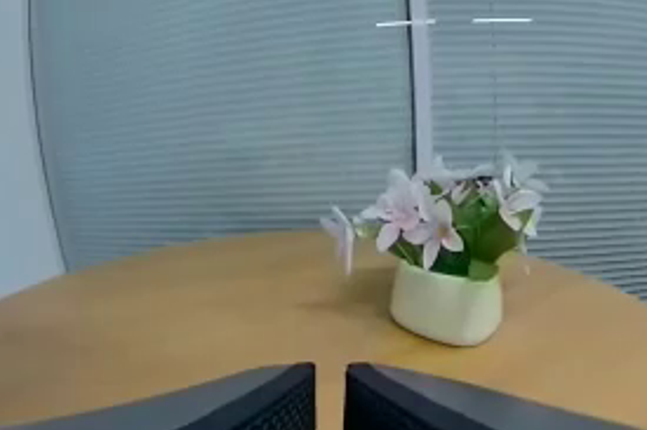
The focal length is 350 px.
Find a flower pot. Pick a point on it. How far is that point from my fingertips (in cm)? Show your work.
Where the fingertips would meet: pixel (313, 354), depth ≈ 10.7 cm
Flower pot: pixel (445, 308), depth ≈ 33.8 cm
Ahead = object depth - fingertip depth = 33.8 - 10.7 = 23.1 cm
Right of the fingertips ≈ 11.7 cm
Down from the fingertips ≈ 6.9 cm
Straight-line distance = sqrt(ahead^2 + right^2 + down^2) = sqrt(23.1^2 + 11.7^2 + 6.9^2) = 26.8 cm
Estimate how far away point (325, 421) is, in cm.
25.0
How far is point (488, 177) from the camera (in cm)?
35.7
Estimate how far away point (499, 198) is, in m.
0.32
